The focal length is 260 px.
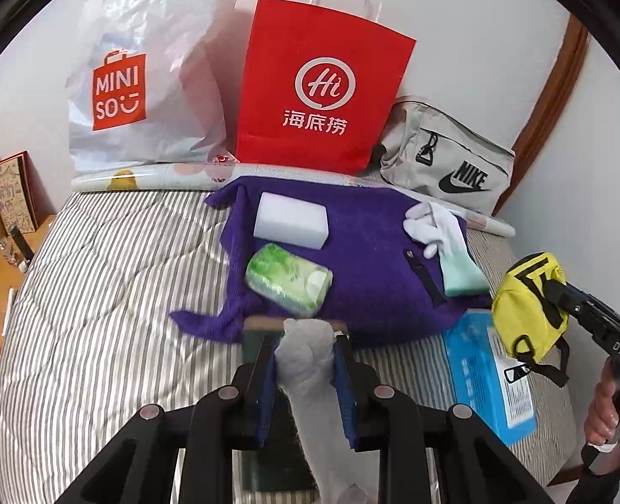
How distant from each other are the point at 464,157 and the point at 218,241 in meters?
0.445

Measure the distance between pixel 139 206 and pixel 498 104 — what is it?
0.783 meters

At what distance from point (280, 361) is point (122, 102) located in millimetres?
337

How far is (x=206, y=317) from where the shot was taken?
7.98 inches

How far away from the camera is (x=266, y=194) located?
0.991 ft

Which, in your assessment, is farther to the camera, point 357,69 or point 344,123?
point 344,123

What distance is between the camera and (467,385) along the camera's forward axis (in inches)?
8.43

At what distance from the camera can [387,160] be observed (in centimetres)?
45.7

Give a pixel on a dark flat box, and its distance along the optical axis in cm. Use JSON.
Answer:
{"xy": [275, 449], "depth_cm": 11.9}

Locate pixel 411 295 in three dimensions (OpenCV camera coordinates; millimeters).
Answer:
(126, 52, 303)

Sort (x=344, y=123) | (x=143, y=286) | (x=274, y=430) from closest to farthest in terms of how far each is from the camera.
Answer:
(x=274, y=430) < (x=143, y=286) < (x=344, y=123)

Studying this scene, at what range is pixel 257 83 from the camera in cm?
30.5

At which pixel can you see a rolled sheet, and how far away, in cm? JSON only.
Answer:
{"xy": [147, 178], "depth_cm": 29.5}

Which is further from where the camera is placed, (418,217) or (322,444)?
(418,217)

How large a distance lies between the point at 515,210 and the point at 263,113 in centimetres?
72.8

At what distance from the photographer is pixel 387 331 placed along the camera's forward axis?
23.1cm

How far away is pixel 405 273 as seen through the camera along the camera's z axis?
32.6 cm

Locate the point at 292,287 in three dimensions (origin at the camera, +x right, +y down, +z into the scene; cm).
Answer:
(-1.6, 3.1, 22.9)

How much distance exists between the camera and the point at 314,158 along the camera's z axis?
0.413 meters

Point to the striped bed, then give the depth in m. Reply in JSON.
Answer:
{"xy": [96, 300], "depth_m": 0.201}
